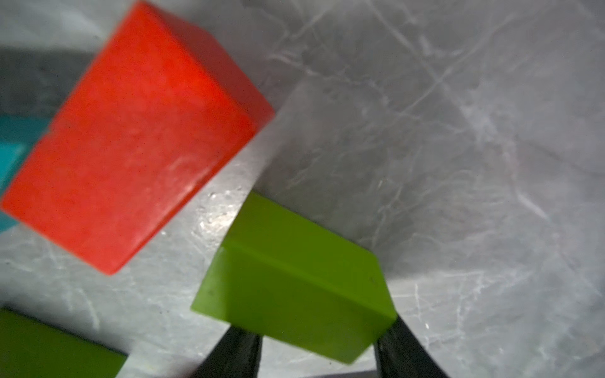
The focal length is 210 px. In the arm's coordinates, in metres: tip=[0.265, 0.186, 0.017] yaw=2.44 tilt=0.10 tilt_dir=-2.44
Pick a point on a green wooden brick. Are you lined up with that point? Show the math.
Green wooden brick: at (66, 356)
Spot straight below the gripper: (309, 306)
Gap right in the image ≈ -0.118 m
Gap up in the image ≈ -0.028 m
Image right, in the arm's axes = (cos(yaw), sin(yaw)) = (cos(2.44), sin(2.44)) = (-0.764, 0.645)
Image up, in the arm's axes = (-sin(yaw), cos(yaw)) = (-0.645, -0.764)
Move = gap right × image right + gap up × image up = -0.118 × (-0.764, 0.645) + (-0.028) × (-0.645, -0.764) = (0.108, -0.055) m
New position = tip + move = (0.265, 0.186) + (0.108, -0.055) = (0.373, 0.131) m
Distance to move = √(0.108² + (-0.055)²) = 0.121 m
Lined up (within 0.02 m)? 0.121 ≥ 0.02, so no
